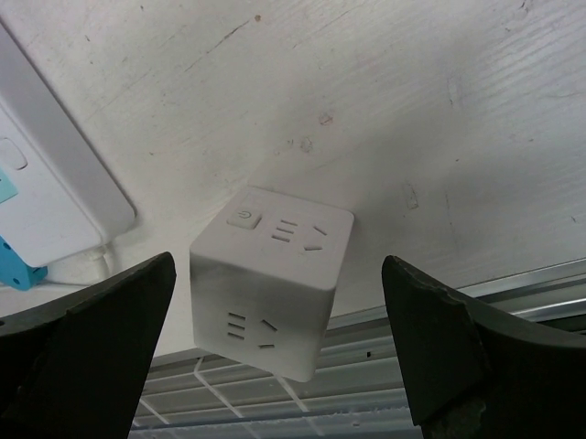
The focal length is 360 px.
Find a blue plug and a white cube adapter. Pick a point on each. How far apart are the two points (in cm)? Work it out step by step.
Blue plug: at (16, 274), depth ~ 25.9 cm
White cube adapter: at (267, 258), depth ~ 13.9 cm
Gap in the image plane ~ 19.4 cm
Depth gap = 25.9 - 13.9 = 12.0 cm
Distance = sqrt(gap in the image plane**2 + depth gap**2) = sqrt(19.4**2 + 12.0**2) = 22.8 cm
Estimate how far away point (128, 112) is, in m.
0.181
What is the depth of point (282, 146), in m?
0.168
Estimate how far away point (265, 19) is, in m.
0.141
